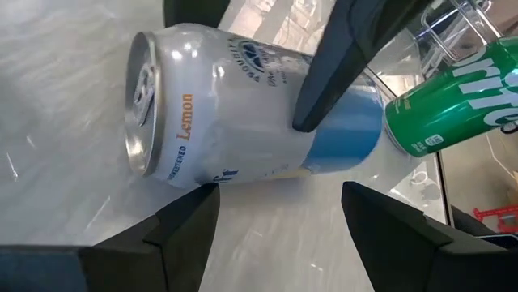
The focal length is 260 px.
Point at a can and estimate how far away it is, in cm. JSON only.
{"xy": [214, 82], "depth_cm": 8.7}
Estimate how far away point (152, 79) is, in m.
0.088
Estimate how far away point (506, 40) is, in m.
0.200
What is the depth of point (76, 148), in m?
0.114
